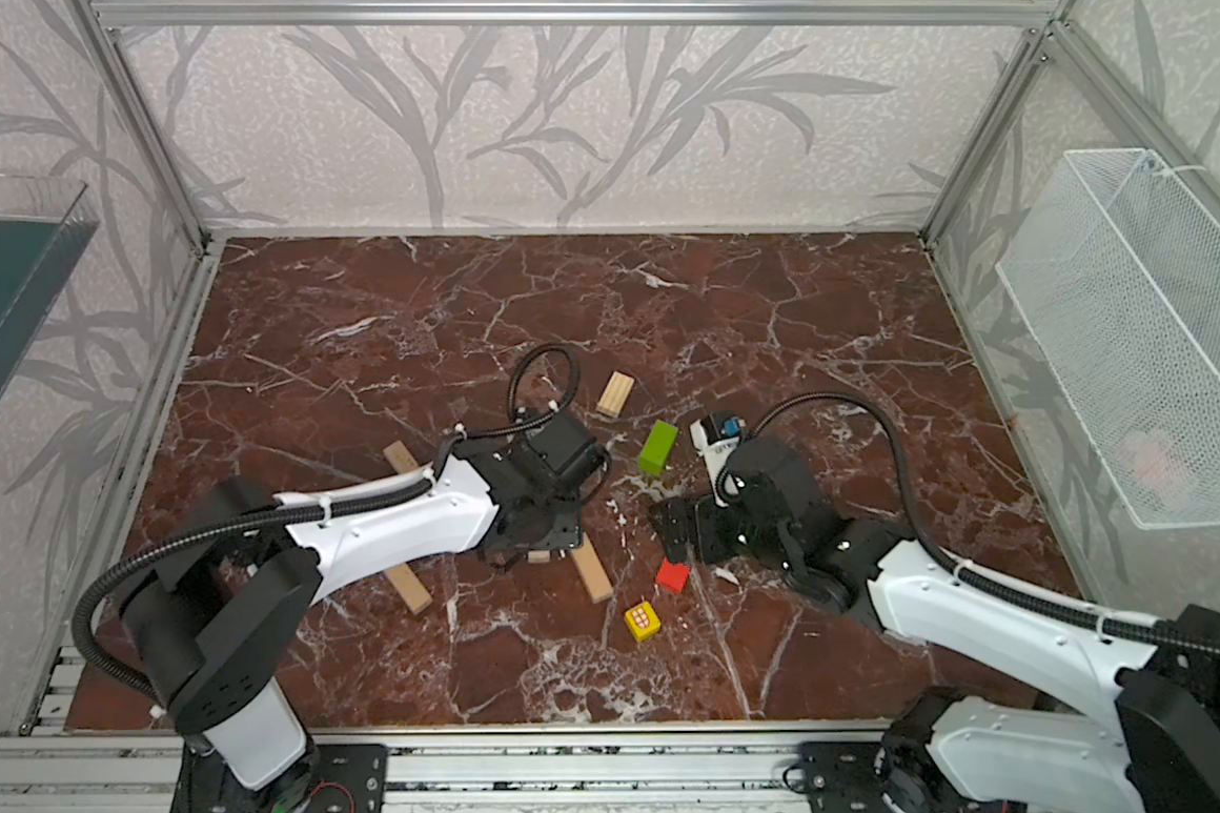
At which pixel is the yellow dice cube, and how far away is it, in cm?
(643, 621), 83.9 cm
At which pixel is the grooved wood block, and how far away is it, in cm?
(619, 385), 104.1 cm
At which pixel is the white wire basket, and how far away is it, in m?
(1160, 398), 0.808 m
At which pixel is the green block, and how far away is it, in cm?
(657, 445), 97.9 cm
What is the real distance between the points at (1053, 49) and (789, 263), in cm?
43.1
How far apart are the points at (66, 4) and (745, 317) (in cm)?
97.8
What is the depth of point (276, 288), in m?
1.174
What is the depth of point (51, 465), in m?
0.918
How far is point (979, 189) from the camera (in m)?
1.171
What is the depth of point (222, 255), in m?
1.224
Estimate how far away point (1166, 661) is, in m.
0.462
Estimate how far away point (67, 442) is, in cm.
95.2
